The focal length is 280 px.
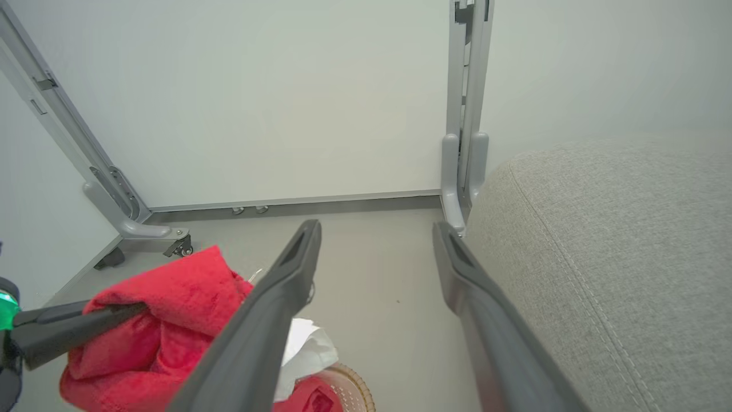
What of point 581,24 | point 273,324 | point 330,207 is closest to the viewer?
point 273,324

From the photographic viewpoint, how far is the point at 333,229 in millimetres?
813

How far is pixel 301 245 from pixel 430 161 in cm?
66.7

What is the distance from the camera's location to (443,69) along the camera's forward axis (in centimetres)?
59.4

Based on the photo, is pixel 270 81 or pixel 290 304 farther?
pixel 270 81

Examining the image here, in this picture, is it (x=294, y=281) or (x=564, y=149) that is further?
(x=564, y=149)

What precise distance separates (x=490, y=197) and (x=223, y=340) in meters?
0.38

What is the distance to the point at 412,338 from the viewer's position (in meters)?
0.53

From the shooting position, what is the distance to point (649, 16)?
496 mm

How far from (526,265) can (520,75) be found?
1.579 feet

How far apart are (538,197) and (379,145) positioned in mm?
453

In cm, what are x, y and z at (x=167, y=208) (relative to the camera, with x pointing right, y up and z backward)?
(-63.9, -1.0, -89.8)

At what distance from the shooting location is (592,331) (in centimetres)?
19.7

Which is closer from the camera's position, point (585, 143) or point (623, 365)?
point (623, 365)

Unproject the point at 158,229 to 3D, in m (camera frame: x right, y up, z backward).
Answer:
(-0.586, -0.069, -0.788)

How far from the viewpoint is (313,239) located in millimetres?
100

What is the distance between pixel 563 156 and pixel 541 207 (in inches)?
3.73

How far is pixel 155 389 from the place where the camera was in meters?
0.21

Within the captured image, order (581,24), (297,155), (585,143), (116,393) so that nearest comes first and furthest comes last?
(116,393) → (585,143) → (581,24) → (297,155)

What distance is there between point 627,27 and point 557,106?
0.583ft

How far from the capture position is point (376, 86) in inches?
24.57

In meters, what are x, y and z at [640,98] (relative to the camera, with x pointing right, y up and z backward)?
(0.595, 0.231, -0.583)

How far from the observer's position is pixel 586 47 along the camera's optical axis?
21.21 inches
